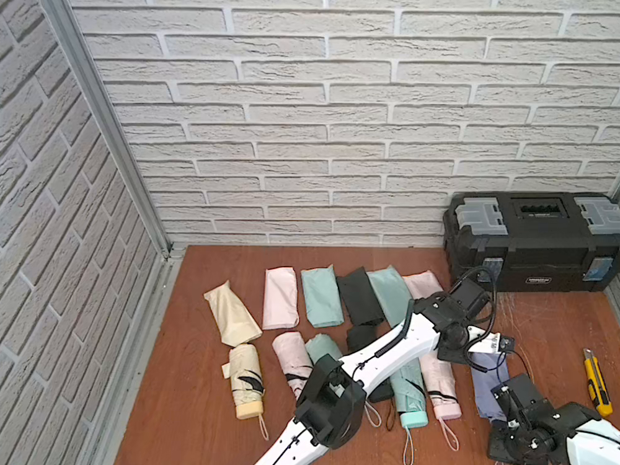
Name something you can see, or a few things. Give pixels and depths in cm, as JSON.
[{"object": "black umbrella sleeve", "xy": [360, 302], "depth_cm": 109.8}, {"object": "beige folded umbrella", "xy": [242, 370], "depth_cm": 94.7}, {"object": "beige umbrella sleeve", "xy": [235, 323], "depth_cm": 104.0}, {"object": "mint green sleeved umbrella", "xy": [320, 292], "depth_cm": 111.7}, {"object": "yellow utility knife", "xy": [596, 385], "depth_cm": 95.6}, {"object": "black plastic toolbox", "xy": [562, 241], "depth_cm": 102.0}]
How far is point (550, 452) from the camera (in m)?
0.621
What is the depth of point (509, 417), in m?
0.713
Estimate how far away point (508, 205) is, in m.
1.083
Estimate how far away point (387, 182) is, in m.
1.124
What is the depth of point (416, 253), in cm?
123.5
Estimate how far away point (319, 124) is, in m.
1.002
